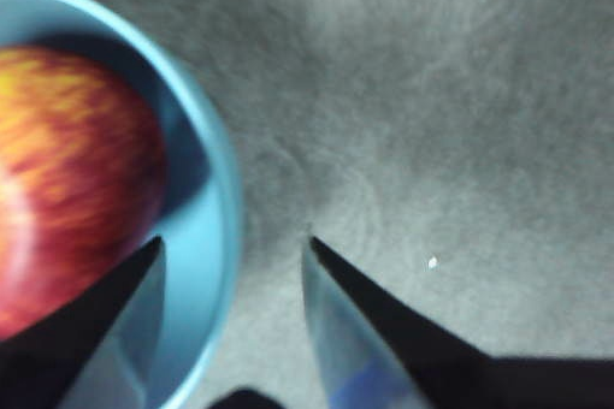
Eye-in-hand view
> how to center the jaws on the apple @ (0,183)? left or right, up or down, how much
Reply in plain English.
Needs 2 inches to the left and 1 inch up to point at the apple @ (0,183).
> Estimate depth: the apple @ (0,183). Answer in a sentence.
I'd estimate 5 inches.
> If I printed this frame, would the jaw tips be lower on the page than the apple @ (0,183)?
Yes.
